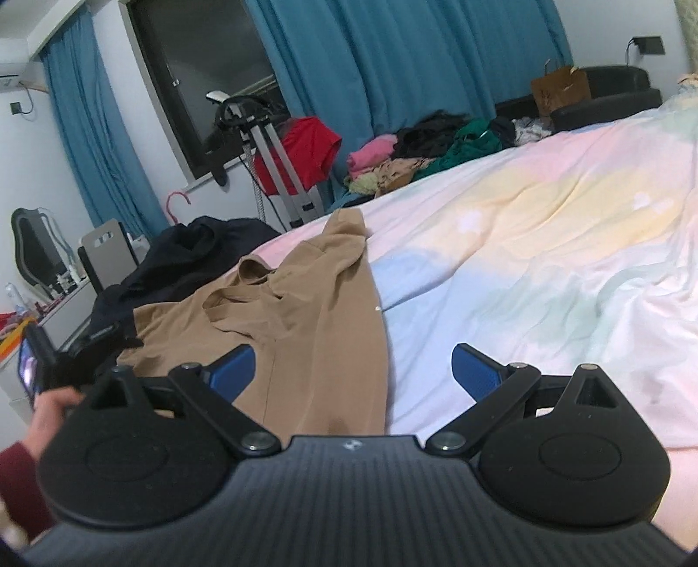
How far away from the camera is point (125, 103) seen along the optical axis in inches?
54.95

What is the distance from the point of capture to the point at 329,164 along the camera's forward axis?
125.3 centimetres

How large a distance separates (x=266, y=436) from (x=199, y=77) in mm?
2082

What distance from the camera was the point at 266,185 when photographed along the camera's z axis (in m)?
1.223

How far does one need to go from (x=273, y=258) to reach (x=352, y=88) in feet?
3.828

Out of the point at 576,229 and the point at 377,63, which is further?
the point at 377,63

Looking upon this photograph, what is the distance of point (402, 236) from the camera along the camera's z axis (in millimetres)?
445

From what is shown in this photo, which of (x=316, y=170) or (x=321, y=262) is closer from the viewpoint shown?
(x=321, y=262)

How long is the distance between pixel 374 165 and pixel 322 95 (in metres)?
0.444

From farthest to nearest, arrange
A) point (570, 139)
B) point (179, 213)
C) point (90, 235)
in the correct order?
point (179, 213), point (90, 235), point (570, 139)

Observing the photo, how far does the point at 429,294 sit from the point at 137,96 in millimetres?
2042

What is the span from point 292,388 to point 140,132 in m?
1.982

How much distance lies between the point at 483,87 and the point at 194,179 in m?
1.689

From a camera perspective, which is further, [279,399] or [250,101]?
[250,101]

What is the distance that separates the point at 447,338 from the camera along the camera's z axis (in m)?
0.276

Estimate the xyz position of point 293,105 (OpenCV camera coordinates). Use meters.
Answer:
(-0.292, -0.794, 1.388)

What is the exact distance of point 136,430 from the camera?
4.9 centimetres

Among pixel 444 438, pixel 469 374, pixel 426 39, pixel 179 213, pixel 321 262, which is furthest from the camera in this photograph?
pixel 179 213

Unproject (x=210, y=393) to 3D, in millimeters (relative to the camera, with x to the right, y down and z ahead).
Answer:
(-38, 32, 75)

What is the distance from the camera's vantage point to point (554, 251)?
323 mm

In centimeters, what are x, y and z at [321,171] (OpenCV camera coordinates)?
(-13.5, -40.9, 127.0)

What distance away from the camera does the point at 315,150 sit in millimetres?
1209

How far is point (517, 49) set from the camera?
1296 mm
